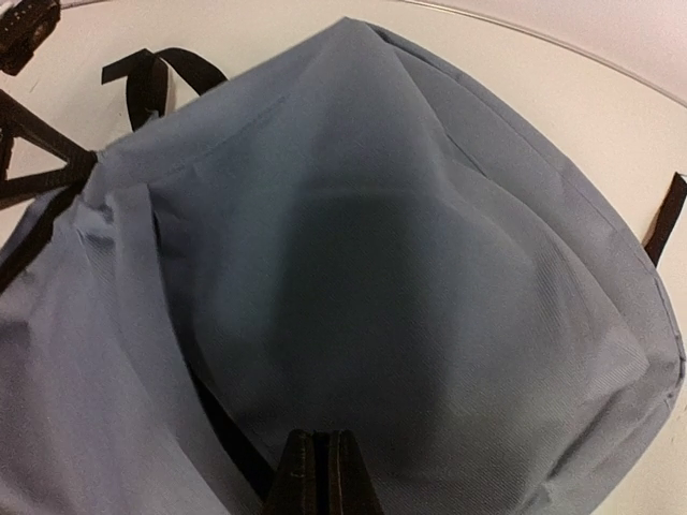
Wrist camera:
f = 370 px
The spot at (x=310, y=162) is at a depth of 20 centimetres.
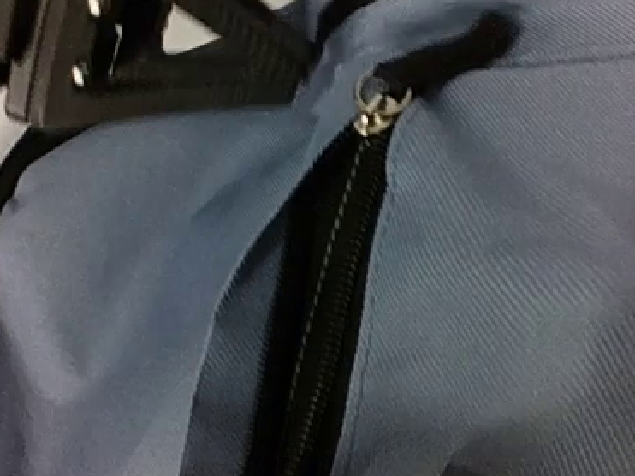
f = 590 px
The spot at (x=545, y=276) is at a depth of 12 centimetres.
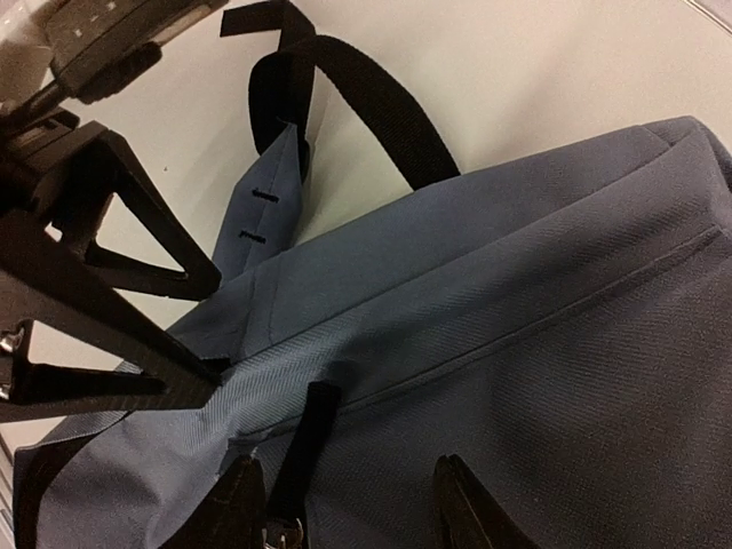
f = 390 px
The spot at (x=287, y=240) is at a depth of 22 centimetres.
